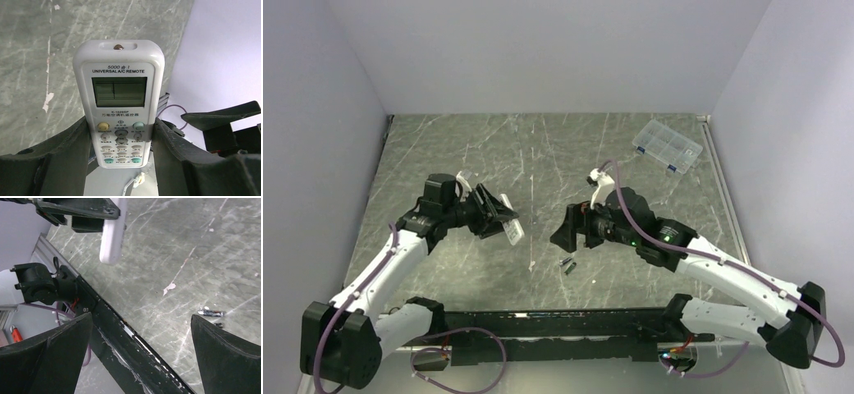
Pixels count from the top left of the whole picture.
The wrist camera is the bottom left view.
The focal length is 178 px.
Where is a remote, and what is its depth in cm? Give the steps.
Position in the image: (112, 234)
Endpoints: (103, 229), (124, 232)
Apparent span = √((124 − 103)² + (232 − 229)²) = 21 px
True span ≈ 2.6 cm
Distance = focal length × true span / apparent span = 178 × 2.6 / 21 = 22.0 cm
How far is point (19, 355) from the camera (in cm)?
6.6
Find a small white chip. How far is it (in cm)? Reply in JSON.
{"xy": [169, 286], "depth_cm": 35.6}
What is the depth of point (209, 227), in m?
0.324
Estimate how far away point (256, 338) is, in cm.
27.3
